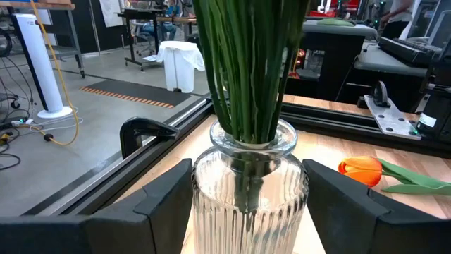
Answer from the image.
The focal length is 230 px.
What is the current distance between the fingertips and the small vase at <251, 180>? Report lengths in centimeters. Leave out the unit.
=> 2.1
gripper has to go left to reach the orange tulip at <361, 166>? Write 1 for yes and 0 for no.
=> 0
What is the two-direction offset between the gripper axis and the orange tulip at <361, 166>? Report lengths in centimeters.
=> right by 13.7; down by 6.9
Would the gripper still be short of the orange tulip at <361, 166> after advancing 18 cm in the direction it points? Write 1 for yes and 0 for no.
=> 0
